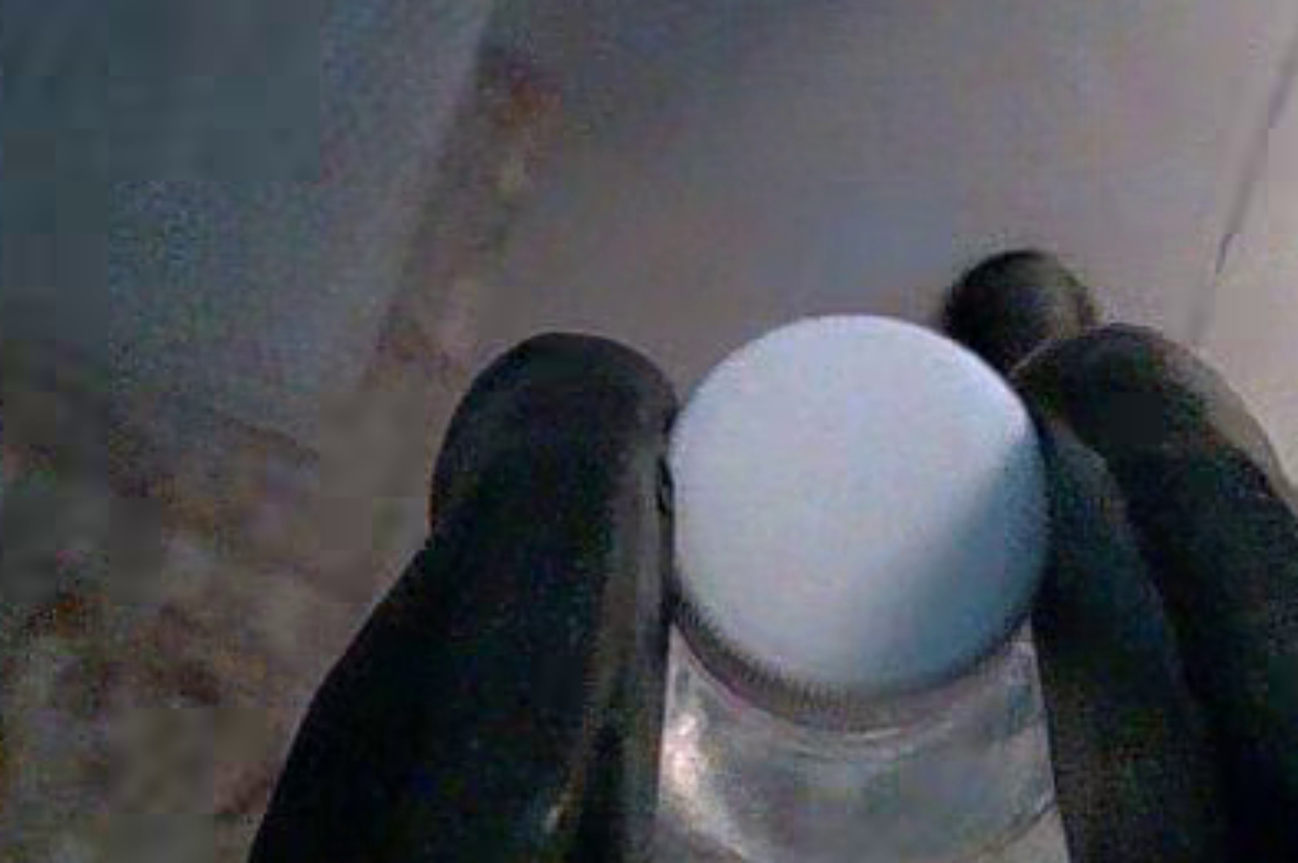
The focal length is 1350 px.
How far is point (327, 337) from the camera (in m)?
0.619
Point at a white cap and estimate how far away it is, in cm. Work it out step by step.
Pixel: (861, 495)
Opposite edges: (859, 317), (859, 693)
Apparent size = 693 − 317 = 376 px
Actual size ≈ 2.6 cm
Distance from the camera = focal length × actual size ÷ apparent size = 1350 × 2.6 ÷ 376 = 9.3 cm
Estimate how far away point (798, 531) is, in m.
0.087
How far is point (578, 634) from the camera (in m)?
0.069
